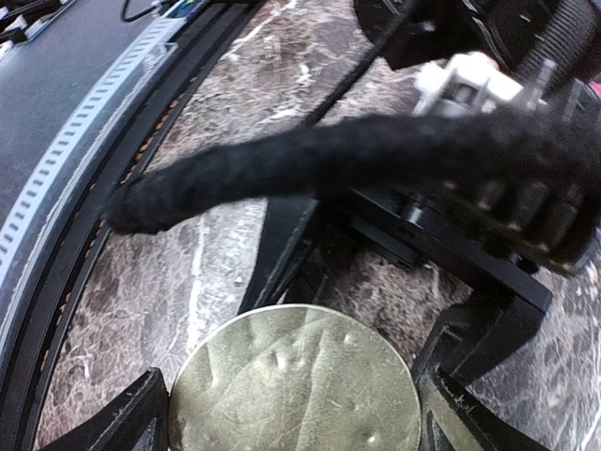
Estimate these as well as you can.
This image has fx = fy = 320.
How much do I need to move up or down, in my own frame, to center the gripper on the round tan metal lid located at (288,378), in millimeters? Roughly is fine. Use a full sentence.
In gripper coordinates, the vertical delta from the gripper's pointing axis to the round tan metal lid located at (288,378) is 5mm up.

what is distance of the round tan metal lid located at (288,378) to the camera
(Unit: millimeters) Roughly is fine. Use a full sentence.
The estimated depth of the round tan metal lid located at (288,378) from the camera is 92mm.

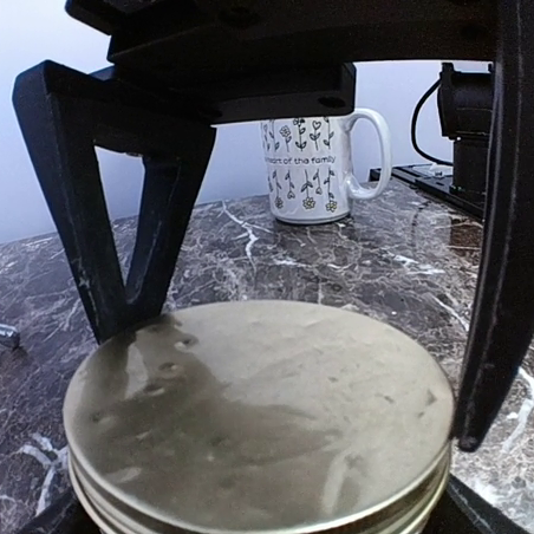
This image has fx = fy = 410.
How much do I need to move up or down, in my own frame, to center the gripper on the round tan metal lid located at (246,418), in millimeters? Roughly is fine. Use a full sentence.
In gripper coordinates, the vertical delta from the gripper's pointing axis to the round tan metal lid located at (246,418) is 36mm up.

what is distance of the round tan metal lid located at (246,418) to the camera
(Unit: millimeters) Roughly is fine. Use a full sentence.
The estimated depth of the round tan metal lid located at (246,418) from the camera is 71mm.

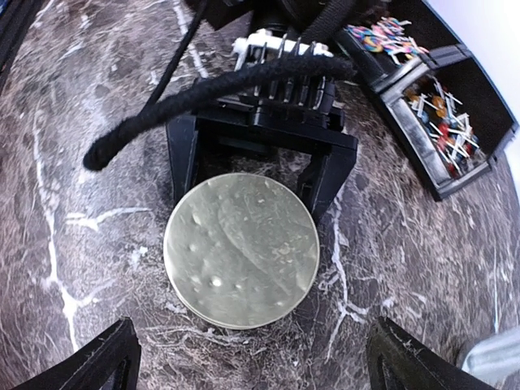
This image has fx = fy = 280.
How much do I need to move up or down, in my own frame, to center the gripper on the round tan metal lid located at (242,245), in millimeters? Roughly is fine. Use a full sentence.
In gripper coordinates, the vertical delta from the gripper's pointing axis to the round tan metal lid located at (242,245) is 3mm up.

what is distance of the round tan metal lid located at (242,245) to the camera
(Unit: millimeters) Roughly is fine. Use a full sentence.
The estimated depth of the round tan metal lid located at (242,245) from the camera is 141mm.

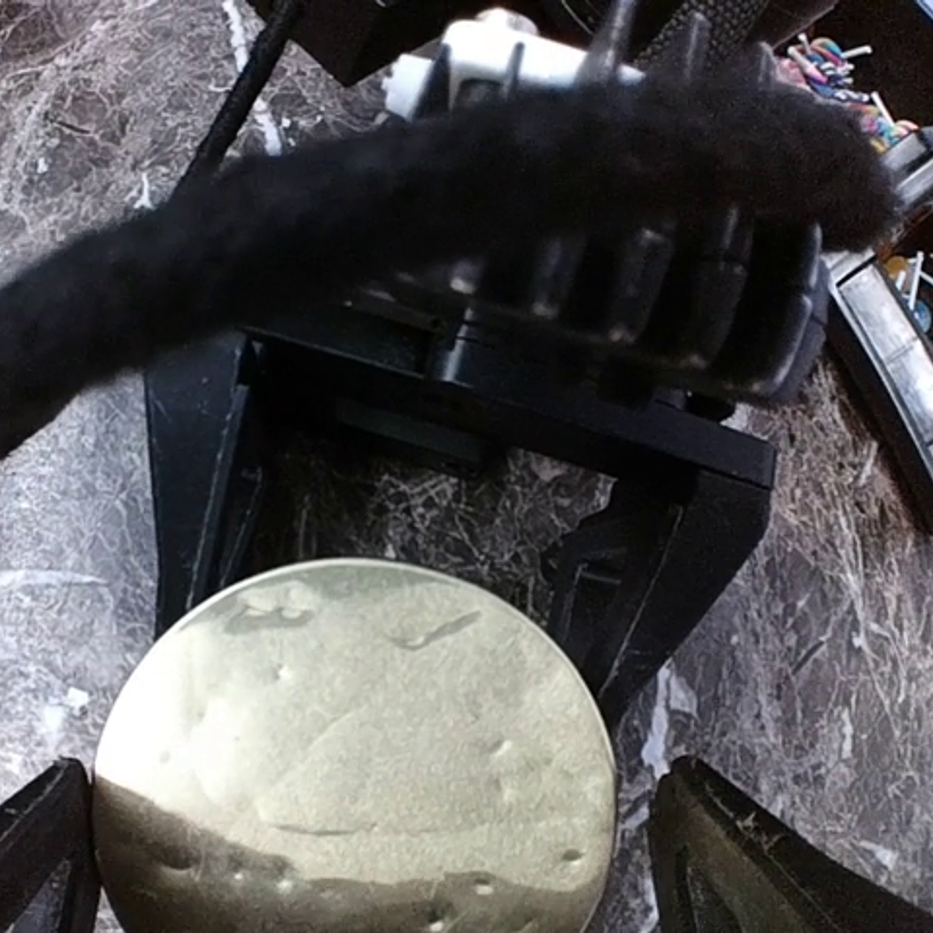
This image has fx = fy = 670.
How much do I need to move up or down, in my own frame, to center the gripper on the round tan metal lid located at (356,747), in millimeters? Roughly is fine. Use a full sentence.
In gripper coordinates, the vertical delta from the gripper's pointing axis to the round tan metal lid located at (356,747) is 11mm up.

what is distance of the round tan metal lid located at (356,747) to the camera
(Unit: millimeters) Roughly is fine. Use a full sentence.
The estimated depth of the round tan metal lid located at (356,747) from the camera is 92mm.

